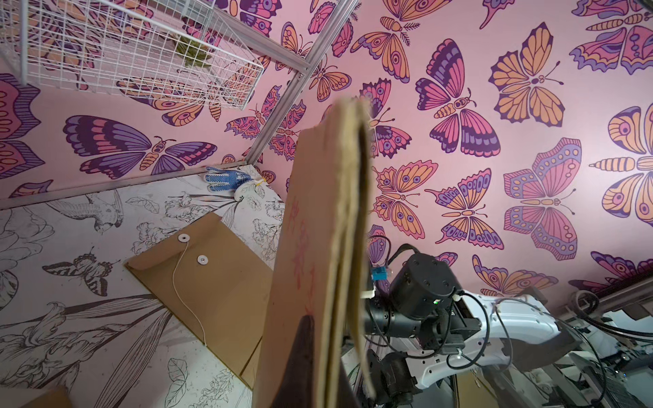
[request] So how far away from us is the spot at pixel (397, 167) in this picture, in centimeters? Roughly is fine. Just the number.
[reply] 74
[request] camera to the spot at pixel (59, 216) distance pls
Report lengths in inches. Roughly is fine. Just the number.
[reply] 17
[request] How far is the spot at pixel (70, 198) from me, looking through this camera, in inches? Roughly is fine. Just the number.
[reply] 18
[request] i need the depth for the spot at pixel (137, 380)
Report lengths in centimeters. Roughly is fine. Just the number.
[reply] 35
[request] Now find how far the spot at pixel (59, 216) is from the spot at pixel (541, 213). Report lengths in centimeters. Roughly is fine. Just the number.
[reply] 109
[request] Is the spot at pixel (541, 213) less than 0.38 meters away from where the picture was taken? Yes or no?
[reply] No.
